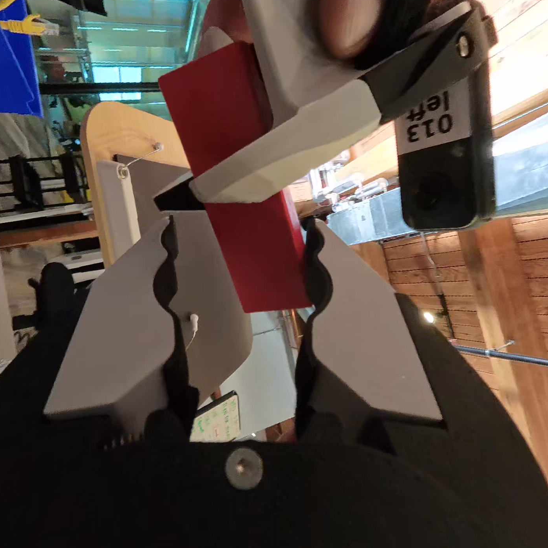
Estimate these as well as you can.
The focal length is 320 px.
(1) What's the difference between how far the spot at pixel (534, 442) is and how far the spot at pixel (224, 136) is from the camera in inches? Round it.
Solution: Roughly 88 inches farther from the camera.
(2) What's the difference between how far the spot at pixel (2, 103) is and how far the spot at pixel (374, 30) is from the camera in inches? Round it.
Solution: Roughly 9 inches farther from the camera.
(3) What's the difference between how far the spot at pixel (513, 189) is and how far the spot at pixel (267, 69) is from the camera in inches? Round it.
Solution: Roughly 58 inches farther from the camera.
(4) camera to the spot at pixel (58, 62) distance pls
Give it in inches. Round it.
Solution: 158 inches, roughly.
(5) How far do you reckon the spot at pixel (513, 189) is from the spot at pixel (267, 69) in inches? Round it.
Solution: The distance is about 74 inches.
